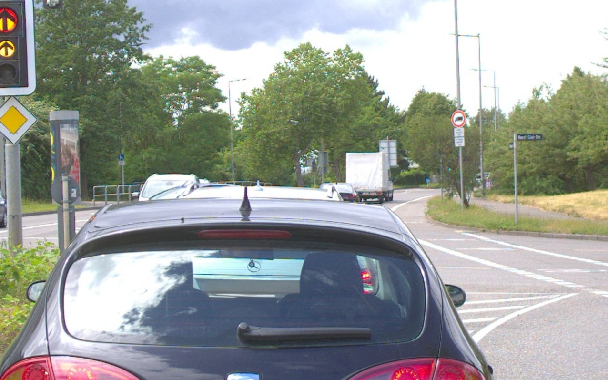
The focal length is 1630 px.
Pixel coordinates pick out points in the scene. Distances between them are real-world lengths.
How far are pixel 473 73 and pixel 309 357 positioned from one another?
62312 millimetres

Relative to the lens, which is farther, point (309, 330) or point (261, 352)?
point (309, 330)

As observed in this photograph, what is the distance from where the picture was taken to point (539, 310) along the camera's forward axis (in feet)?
64.7

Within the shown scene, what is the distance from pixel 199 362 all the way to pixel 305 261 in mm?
496

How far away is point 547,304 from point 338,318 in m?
15.4

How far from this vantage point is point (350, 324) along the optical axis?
5.38 m

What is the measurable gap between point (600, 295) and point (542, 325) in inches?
172

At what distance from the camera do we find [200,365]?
483 centimetres

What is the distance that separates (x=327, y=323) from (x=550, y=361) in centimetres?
914

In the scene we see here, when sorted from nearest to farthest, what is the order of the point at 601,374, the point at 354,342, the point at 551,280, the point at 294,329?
the point at 354,342, the point at 294,329, the point at 601,374, the point at 551,280

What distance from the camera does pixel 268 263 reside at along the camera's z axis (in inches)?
202

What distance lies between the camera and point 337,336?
5457 mm

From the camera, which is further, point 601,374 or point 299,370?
point 601,374

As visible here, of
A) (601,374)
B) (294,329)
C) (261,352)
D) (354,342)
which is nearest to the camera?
(261,352)

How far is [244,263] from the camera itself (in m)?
5.19

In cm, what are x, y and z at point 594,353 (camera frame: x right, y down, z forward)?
(266, 149, 1506)

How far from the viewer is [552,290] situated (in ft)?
76.2

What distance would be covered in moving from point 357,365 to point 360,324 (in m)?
0.50

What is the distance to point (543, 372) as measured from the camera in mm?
13423

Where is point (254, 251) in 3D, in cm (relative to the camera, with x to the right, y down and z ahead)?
(-16, 20, 522)

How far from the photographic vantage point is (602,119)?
8007cm

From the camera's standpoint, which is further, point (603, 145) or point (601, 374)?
point (603, 145)

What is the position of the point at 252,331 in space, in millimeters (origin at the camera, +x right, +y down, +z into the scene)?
(-171, 469, 5464)
